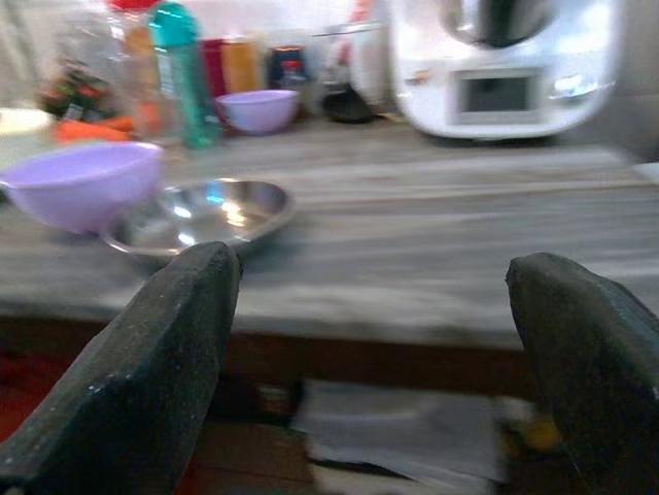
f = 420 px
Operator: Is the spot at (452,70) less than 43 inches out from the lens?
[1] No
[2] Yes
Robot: 2
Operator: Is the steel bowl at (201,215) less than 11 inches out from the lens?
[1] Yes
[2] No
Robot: 2
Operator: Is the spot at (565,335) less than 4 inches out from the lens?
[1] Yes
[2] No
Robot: 1
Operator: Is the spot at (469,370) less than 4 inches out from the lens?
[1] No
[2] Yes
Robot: 1
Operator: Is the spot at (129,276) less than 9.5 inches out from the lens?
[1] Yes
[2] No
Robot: 2
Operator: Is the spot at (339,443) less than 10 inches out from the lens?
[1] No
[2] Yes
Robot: 1
